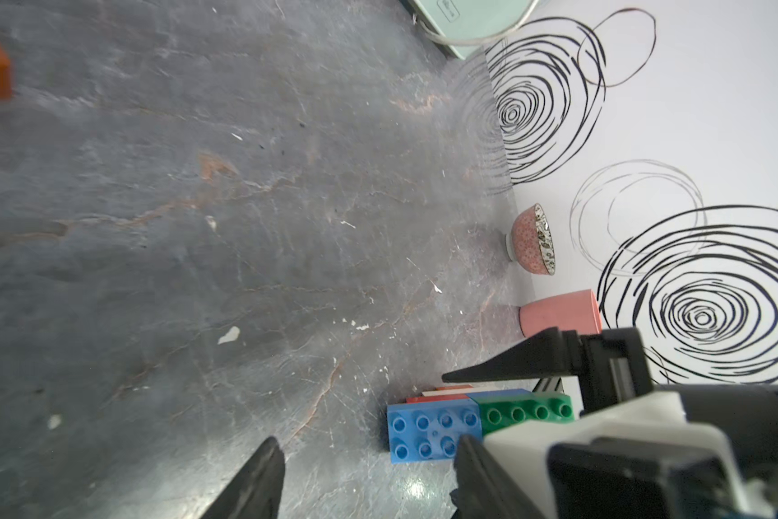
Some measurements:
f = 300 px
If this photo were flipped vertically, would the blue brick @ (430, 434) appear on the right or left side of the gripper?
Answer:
Right.
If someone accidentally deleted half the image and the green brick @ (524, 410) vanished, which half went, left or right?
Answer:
Right.
